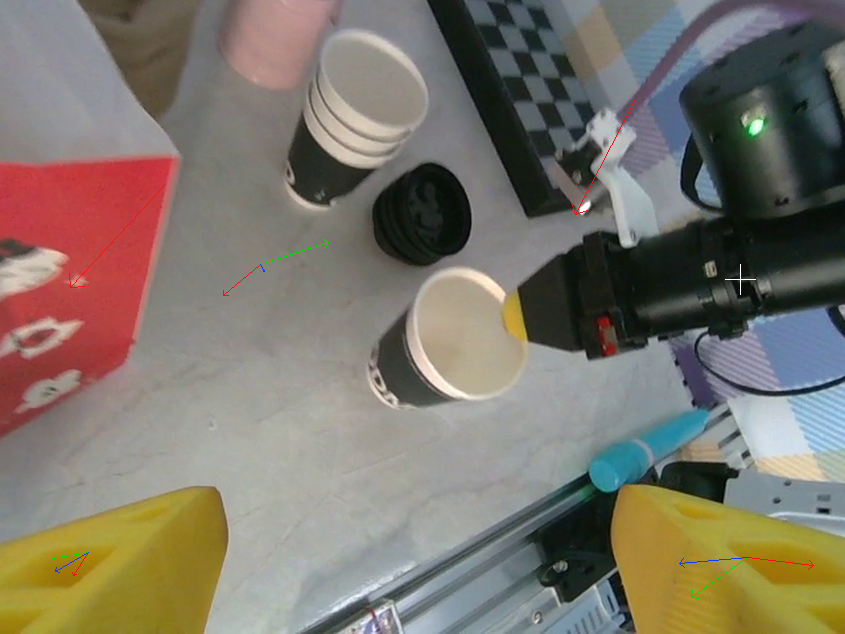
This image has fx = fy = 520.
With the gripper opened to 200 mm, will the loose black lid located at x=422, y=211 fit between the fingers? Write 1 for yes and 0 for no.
1
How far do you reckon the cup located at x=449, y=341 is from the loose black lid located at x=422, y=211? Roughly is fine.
I get 179 mm.
